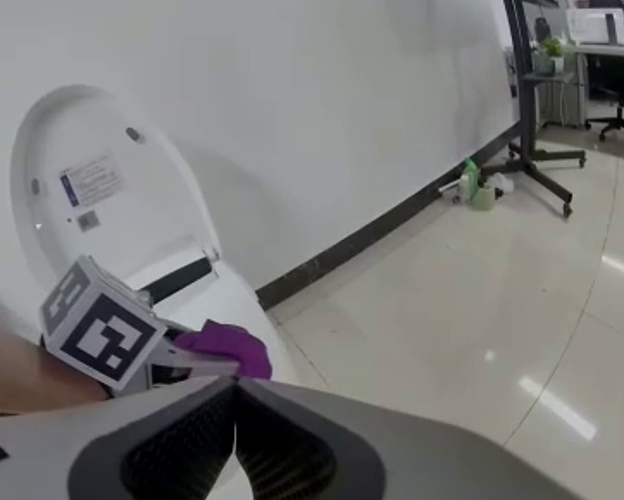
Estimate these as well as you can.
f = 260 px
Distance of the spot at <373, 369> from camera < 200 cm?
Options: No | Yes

Yes

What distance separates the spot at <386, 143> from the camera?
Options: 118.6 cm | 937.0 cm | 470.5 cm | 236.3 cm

118.6 cm

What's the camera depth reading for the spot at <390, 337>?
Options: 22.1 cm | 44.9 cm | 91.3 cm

91.3 cm

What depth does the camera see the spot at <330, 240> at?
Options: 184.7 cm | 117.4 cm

117.4 cm

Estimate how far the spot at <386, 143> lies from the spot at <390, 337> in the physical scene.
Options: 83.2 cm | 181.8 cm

83.2 cm

